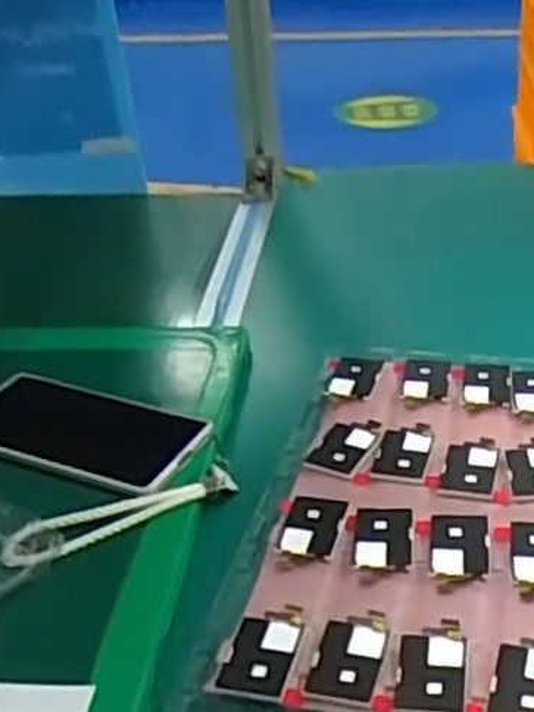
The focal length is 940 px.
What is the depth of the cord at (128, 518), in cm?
56.2
